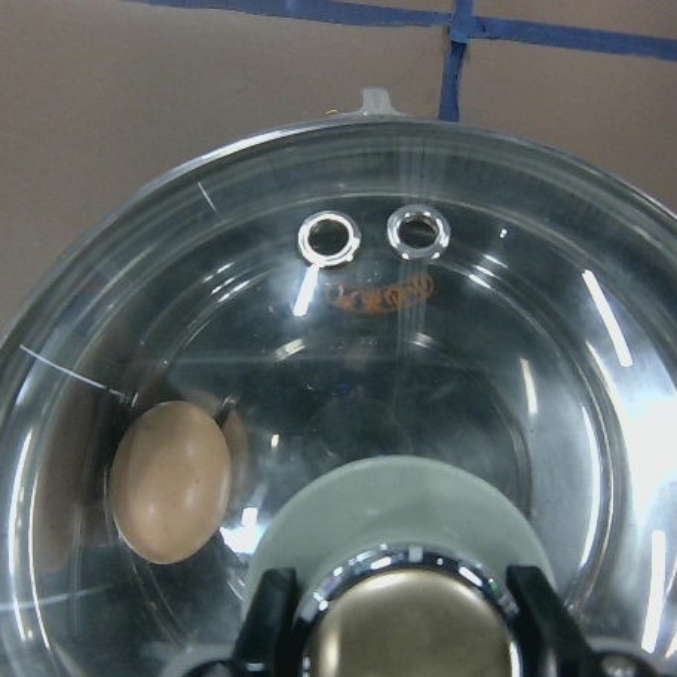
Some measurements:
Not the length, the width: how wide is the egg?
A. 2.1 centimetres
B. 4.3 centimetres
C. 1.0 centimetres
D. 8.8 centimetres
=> B
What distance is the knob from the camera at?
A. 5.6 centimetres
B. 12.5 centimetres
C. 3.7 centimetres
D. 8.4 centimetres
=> B
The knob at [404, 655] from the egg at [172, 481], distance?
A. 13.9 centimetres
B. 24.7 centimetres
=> A
